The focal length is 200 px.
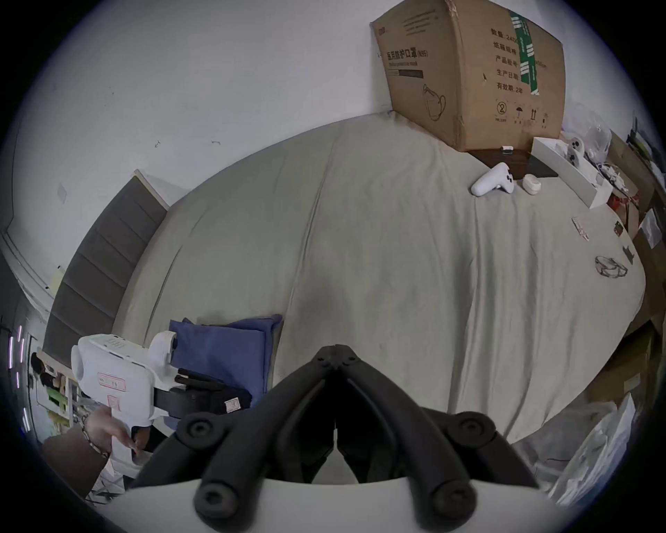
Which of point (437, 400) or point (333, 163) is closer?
point (437, 400)

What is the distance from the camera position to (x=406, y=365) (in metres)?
0.200

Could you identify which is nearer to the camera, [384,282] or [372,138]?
[384,282]

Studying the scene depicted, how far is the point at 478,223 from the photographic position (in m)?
0.272

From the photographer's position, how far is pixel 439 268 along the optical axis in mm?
253

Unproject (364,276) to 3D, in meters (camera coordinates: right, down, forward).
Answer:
(0.046, 0.014, 0.284)

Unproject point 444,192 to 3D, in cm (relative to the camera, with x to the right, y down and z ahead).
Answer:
(22.2, -14.9, 33.5)

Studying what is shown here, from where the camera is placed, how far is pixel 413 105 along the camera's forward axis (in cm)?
55.1

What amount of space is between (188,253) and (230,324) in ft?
1.182

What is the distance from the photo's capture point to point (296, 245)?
363 millimetres

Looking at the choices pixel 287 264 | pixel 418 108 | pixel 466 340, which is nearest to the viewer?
pixel 466 340

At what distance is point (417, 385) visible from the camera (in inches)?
7.25

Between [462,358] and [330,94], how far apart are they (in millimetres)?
1089

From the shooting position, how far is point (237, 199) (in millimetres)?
581

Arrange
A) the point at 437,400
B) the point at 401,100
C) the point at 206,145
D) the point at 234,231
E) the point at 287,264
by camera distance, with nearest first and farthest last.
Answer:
1. the point at 437,400
2. the point at 287,264
3. the point at 234,231
4. the point at 401,100
5. the point at 206,145

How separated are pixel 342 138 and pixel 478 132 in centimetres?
46.9

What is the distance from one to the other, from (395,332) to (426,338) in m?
0.038

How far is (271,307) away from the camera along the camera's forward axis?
0.301 meters

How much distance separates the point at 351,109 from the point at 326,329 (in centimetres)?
102.5

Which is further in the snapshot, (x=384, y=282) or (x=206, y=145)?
(x=206, y=145)

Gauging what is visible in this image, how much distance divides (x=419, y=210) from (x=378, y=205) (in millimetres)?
78

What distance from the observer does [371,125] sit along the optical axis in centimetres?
65.6

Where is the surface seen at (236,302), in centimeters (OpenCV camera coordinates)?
(-17.5, 6.5, 32.8)
